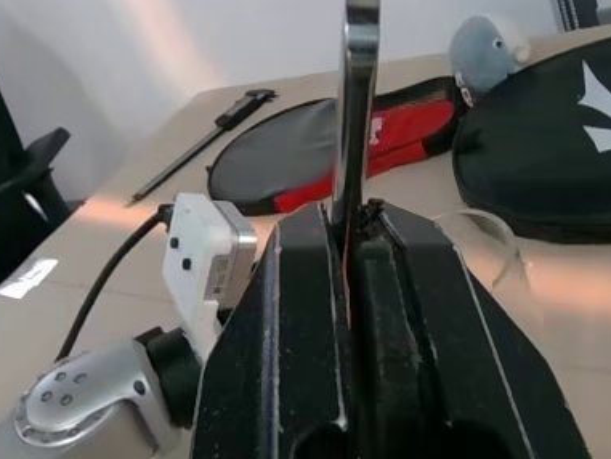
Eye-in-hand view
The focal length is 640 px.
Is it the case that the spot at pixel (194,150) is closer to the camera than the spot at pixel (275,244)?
No
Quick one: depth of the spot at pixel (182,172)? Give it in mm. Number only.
784
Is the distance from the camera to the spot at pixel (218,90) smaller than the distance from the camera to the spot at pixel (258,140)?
No
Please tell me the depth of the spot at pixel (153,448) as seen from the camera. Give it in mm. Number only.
319
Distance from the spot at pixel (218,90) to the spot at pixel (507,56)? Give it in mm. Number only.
505
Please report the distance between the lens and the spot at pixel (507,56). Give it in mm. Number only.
543
